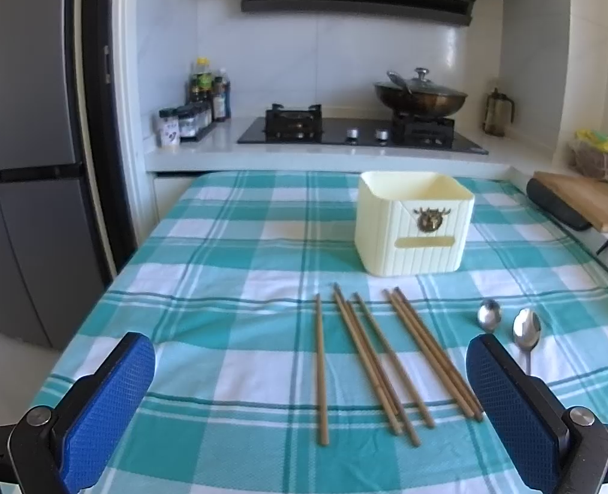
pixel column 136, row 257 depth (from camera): 58.1 cm
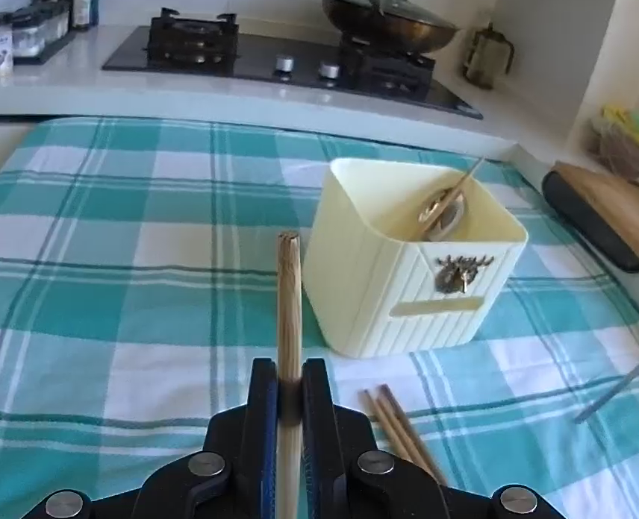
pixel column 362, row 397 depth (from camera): 35.6 cm
